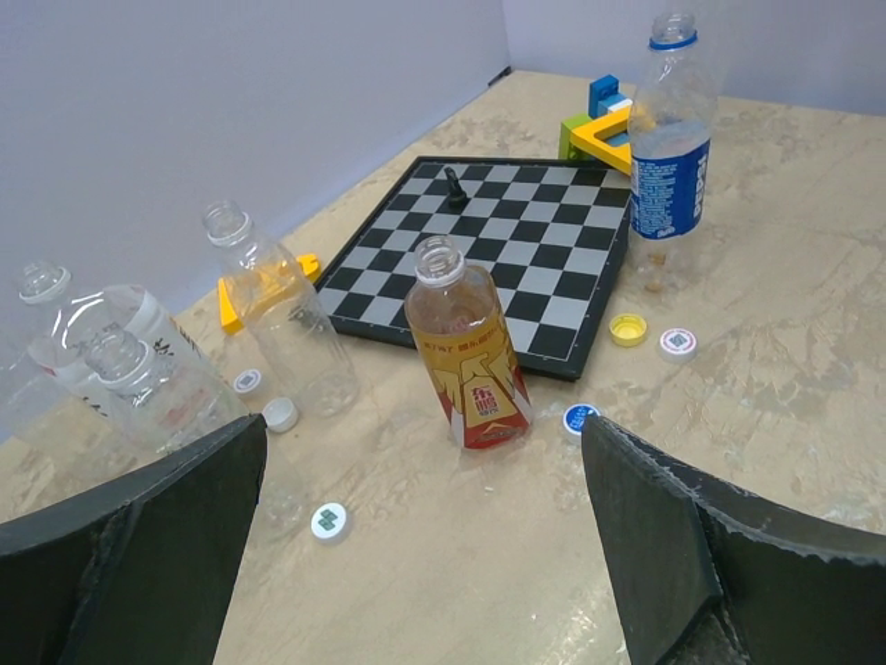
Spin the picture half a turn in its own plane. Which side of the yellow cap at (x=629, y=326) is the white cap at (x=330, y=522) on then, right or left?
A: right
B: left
A: right
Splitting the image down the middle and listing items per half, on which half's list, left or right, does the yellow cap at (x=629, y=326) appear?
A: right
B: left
A: right
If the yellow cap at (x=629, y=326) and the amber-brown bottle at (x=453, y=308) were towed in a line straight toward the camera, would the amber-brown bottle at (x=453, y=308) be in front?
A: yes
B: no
A: yes
